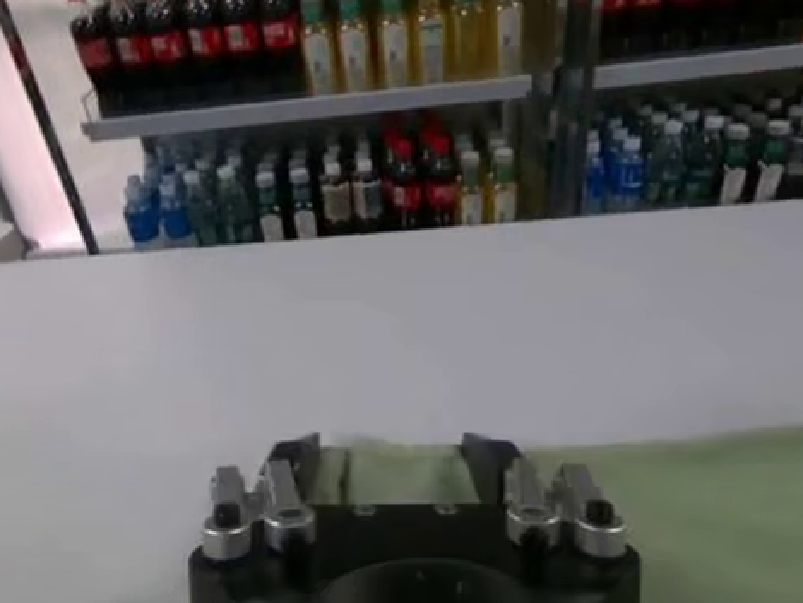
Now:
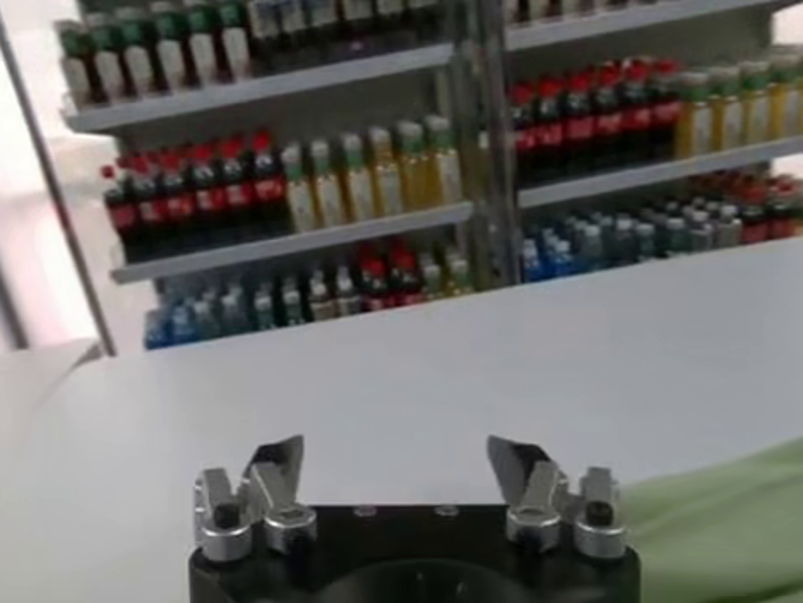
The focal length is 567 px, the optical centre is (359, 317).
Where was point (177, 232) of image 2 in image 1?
[163, 81]
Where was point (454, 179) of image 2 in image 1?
[514, 42]
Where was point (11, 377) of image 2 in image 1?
out of view
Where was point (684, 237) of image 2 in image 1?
[784, 145]
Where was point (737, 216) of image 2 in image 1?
out of view
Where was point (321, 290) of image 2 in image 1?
[335, 169]
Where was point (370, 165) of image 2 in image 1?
[410, 13]
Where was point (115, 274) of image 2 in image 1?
[88, 129]
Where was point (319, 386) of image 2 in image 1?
[310, 368]
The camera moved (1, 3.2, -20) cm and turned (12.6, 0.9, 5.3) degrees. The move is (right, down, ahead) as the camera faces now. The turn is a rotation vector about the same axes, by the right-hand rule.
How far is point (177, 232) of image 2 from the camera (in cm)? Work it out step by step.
Same point in image 1: (163, 81)
Lens distortion: small
Without the rotation = (163, 81) rotated by (-12.6, -0.9, -5.3) degrees = (151, 234)
Disparity in x = 151 - 177 = -26 px
Pixels from centre = 151 - 359 = -208 px
Depth = (focal length * move right - pixels from centre * move ahead) / disparity = (567 * 1 - (-208) * (-20)) / (-26) = (567 - 4160) / (-26) = -3593 / (-26) = 138.2 cm
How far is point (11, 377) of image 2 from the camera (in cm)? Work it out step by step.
Same point in image 1: out of view, so can't triangulate
Estimated depth ~ 60.2 cm
